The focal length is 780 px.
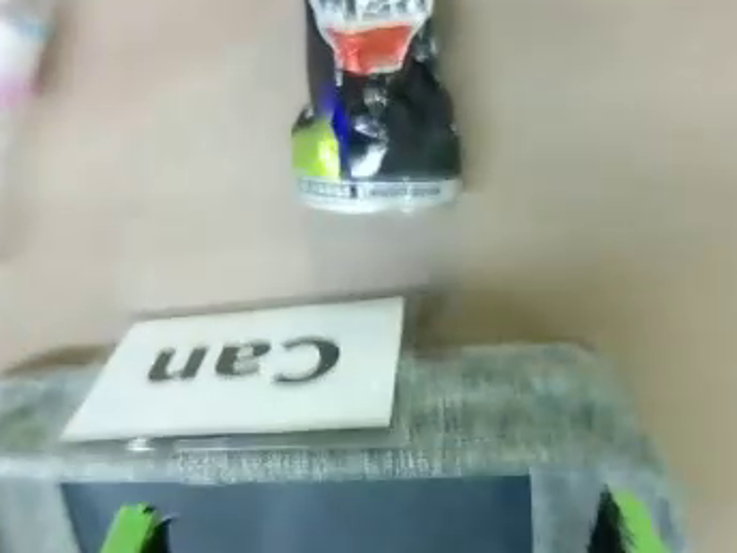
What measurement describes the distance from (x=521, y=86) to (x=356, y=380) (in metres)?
0.120

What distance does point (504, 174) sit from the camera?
0.918 feet

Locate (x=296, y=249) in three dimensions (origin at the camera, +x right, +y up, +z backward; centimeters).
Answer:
(-2.7, 1.0, -29.6)

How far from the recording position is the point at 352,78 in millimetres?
233

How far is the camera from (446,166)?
0.240m

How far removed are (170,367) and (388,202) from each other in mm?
101

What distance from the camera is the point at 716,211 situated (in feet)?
0.893

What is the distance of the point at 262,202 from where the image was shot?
0.293 metres

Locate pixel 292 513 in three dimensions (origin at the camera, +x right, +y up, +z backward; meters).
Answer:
(-0.032, -0.098, -0.312)

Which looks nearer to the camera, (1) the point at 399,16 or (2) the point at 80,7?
(1) the point at 399,16

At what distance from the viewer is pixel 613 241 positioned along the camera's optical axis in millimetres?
280

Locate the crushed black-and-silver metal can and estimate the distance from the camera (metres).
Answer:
[371, 7], 0.230 metres

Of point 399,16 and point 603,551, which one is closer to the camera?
point 603,551

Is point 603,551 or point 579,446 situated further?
point 579,446

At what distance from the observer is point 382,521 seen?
0.309 metres

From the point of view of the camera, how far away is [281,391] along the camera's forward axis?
24.8 cm

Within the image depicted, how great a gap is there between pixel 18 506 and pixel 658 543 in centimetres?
30.0

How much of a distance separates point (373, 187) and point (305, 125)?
0.112ft
